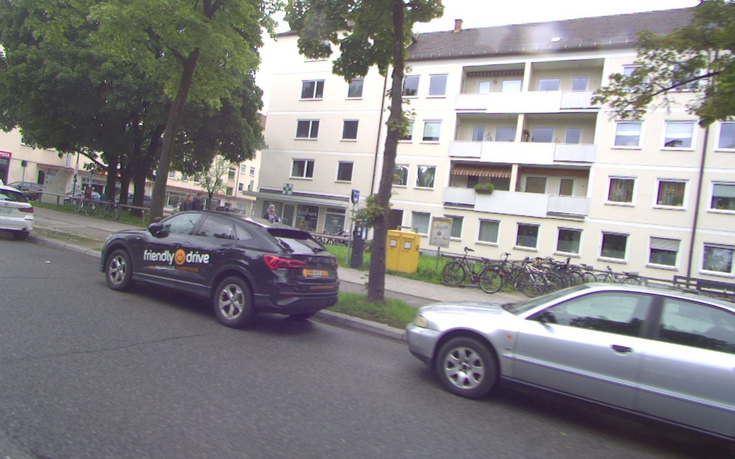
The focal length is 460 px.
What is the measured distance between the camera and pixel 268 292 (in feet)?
20.0

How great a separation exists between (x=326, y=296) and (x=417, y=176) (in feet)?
80.8

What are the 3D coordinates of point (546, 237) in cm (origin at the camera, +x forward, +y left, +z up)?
(2692, -1018, -45)

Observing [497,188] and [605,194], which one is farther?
[497,188]

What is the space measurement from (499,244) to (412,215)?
19.2 ft

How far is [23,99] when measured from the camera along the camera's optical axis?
21565 mm

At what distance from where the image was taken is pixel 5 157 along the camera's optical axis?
4147cm

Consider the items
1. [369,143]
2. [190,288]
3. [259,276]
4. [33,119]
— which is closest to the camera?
[259,276]

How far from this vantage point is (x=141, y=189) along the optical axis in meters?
23.4

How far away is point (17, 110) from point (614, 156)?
31.1 m

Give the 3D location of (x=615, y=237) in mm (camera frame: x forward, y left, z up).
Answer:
(25621, -13302, -407)

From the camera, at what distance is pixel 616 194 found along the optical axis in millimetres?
25752

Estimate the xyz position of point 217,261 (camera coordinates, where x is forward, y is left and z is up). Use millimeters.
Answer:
(6394, 2128, -431)

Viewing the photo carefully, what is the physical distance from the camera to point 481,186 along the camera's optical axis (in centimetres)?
2838

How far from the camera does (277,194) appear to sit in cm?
3460

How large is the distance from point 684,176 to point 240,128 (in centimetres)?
2239

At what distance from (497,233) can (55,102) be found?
23.8 meters

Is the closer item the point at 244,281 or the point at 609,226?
the point at 244,281

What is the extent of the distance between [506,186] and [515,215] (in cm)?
264

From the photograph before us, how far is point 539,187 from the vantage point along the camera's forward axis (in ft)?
93.7

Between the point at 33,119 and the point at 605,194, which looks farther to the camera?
the point at 605,194

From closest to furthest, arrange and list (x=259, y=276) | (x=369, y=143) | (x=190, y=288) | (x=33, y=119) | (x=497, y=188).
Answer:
(x=259, y=276) → (x=190, y=288) → (x=33, y=119) → (x=497, y=188) → (x=369, y=143)

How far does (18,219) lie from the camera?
11967mm
